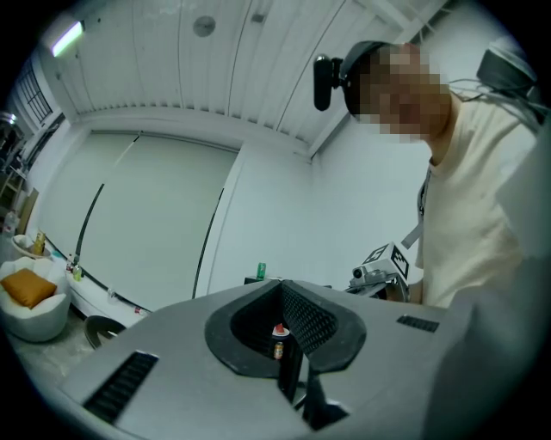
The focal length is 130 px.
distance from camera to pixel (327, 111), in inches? Pixel (327, 111) sits about 50.8 in away.
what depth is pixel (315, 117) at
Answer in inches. About 55.5 in from the camera.
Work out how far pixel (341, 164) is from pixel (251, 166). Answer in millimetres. My estimate is 995 mm.
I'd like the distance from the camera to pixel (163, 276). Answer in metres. Around 0.862 m.
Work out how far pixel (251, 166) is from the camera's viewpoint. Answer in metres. Roughly 1.441 m from the viewpoint.
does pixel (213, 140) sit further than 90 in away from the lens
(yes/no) No.
